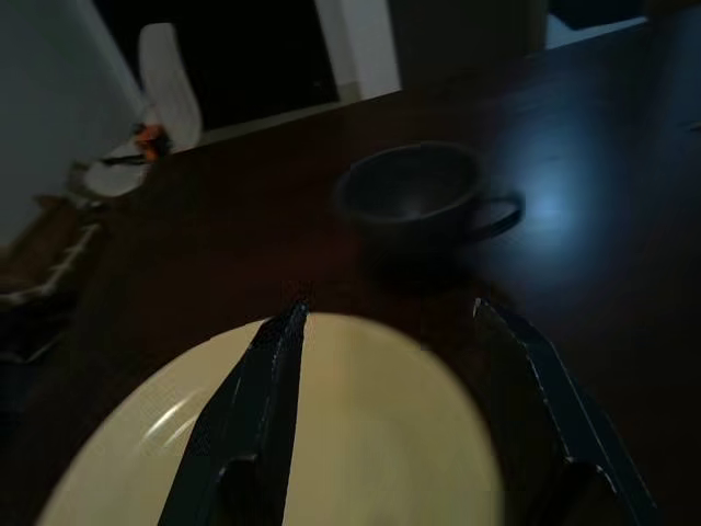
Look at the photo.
> Camera-wise, the surface at (321, 301) or the surface at (180, 437), which is closer?
the surface at (180, 437)
> From where the camera sits, does the surface at (404, 201) lie nearer than the surface at (414, 381)? True or false?
false
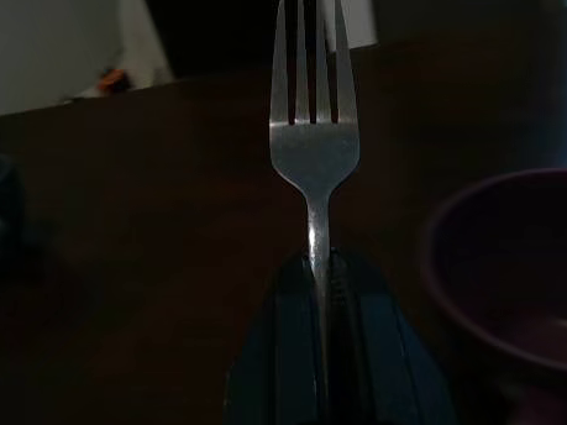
> Camera-wise, the fork at (314, 147) or the surface at (319, 368), which is closer?
the surface at (319, 368)
> From where the camera sits, does the surface at (383, 307) lie nearer than the surface at (541, 184)? True or false?
true
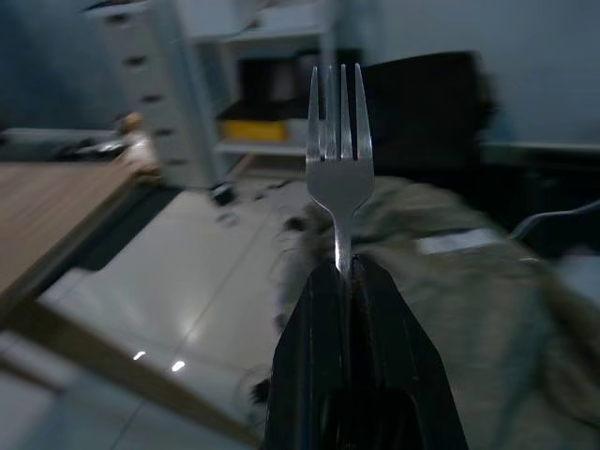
> Camera-wise, the surface at (60, 190) or the silver fork at (339, 180), which is closer?
the silver fork at (339, 180)
> From where the camera sits, does the surface at (392, 374) lie nearer than the surface at (353, 271)? True or false?
true
